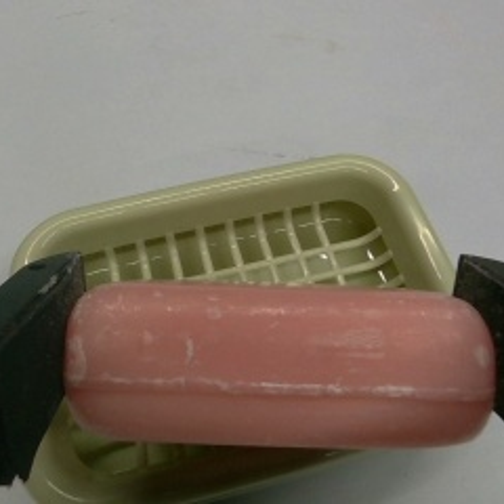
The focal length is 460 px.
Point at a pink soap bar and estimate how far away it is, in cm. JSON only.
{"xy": [208, 362], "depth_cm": 7.5}
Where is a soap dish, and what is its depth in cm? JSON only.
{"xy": [316, 221], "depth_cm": 15.1}
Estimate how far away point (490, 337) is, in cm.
8.0
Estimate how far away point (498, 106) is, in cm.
20.2
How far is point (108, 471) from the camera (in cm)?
11.9
